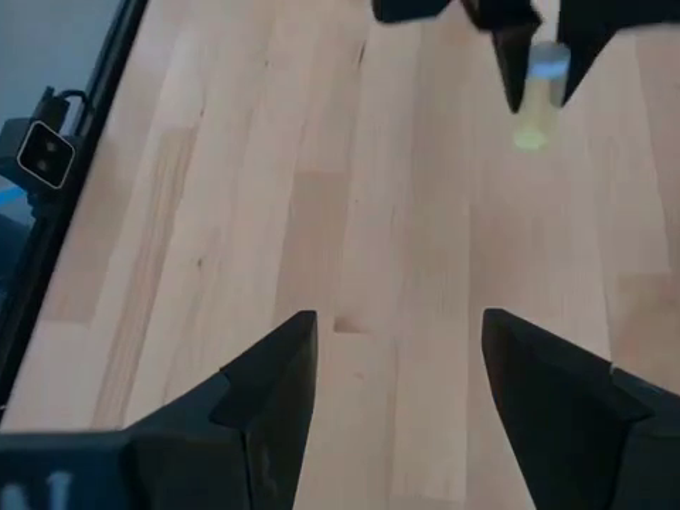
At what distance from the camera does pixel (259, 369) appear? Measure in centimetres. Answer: Pixel (259, 369) sits about 7.5 cm away.
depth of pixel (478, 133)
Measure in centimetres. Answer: Around 37.0 cm.
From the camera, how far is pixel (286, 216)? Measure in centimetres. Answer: Around 37.0 cm.
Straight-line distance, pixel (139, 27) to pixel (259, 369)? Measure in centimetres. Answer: Around 51.2 cm, point to point.
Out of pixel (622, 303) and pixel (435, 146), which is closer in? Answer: Pixel (622, 303), by the look of it.
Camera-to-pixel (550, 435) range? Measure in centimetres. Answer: That's 8.0 cm.
